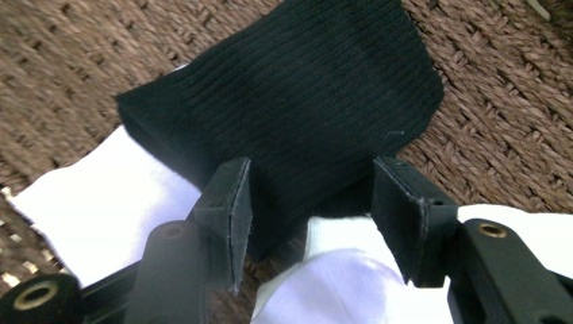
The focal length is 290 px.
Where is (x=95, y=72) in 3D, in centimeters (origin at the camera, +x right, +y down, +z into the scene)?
(-9.1, -4.3, 13.9)

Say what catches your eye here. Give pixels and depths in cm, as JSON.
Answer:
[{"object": "black sock", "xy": [291, 107], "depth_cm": 11.4}, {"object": "white sock", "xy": [102, 203], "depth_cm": 13.9}]

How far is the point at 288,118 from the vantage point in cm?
11.4

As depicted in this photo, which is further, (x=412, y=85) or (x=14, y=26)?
(x=14, y=26)

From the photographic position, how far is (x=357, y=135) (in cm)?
11.4

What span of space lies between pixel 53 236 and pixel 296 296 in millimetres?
114

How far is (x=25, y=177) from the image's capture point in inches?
5.81

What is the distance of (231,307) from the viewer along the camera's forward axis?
0.155m

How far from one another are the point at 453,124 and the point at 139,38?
0.152 metres

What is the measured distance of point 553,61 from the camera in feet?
0.425

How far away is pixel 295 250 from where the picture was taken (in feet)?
0.477

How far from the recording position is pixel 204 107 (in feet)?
0.378

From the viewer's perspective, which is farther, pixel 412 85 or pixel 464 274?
pixel 412 85

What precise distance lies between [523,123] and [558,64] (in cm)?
2.9

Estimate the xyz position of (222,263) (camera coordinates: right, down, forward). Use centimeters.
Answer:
(-1.5, 2.4, 7.0)

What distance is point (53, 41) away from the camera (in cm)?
13.8

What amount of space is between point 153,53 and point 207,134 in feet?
0.177

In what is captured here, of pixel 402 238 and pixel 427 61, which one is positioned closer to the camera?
pixel 402 238
